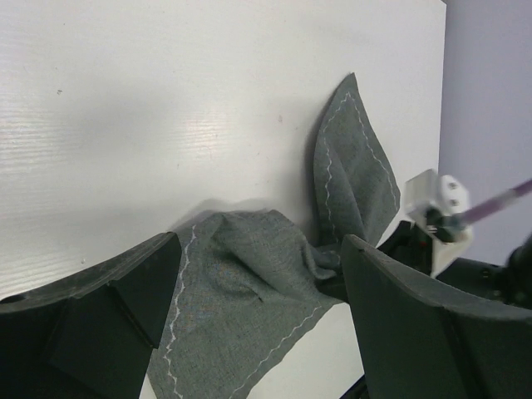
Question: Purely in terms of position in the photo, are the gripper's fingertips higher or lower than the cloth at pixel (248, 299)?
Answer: In the photo, the gripper's fingertips appear higher than the cloth at pixel (248, 299).

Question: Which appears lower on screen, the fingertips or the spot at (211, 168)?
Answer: In the photo, the fingertips appear lower than the spot at (211, 168).

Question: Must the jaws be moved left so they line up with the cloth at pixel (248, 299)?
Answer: yep

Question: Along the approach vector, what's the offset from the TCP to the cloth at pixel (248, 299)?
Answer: 6 centimeters along the approach axis.

